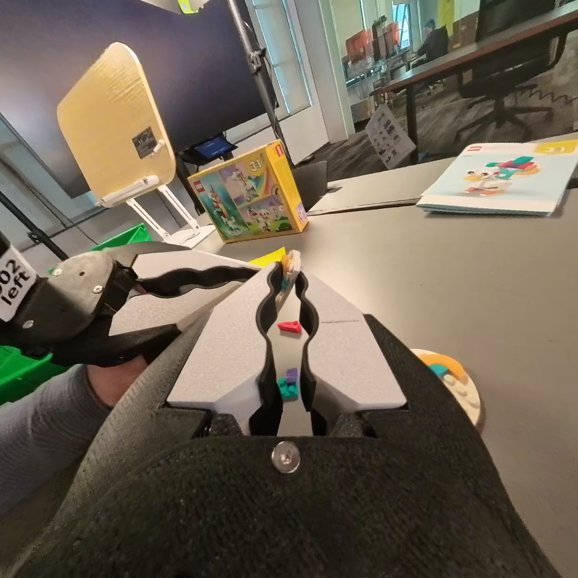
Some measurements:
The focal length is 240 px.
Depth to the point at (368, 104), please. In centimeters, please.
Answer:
475.1 centimeters.
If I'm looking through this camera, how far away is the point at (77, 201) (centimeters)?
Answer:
233.0 centimeters.
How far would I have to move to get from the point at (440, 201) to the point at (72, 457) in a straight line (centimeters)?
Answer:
47.1 centimeters.
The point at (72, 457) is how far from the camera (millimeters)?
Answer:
221 millimeters.
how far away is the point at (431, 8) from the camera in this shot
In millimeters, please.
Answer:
4223 millimeters.
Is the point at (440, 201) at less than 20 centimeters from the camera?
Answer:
No.
